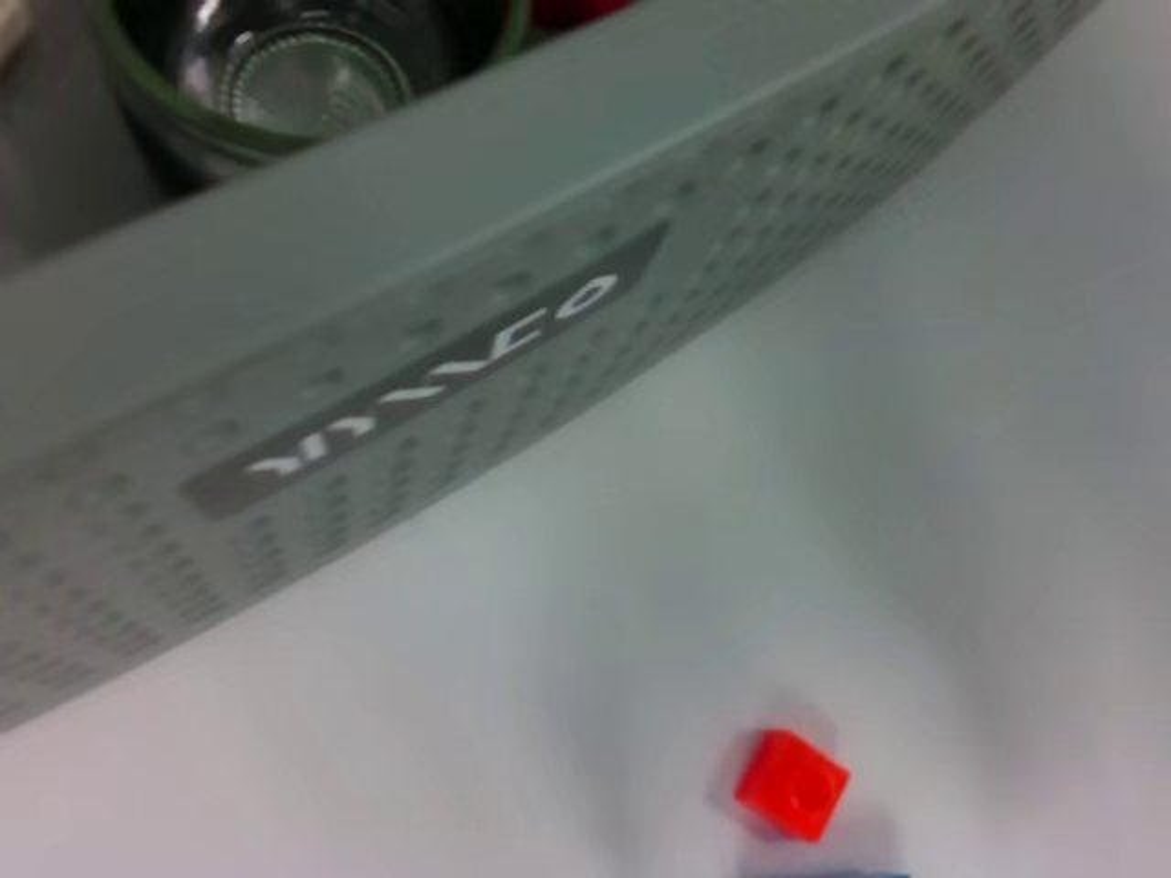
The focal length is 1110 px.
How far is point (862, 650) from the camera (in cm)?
23.1
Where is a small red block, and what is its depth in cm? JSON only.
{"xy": [791, 785], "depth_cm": 21.2}
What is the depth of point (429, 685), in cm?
21.3
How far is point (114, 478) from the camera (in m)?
0.093
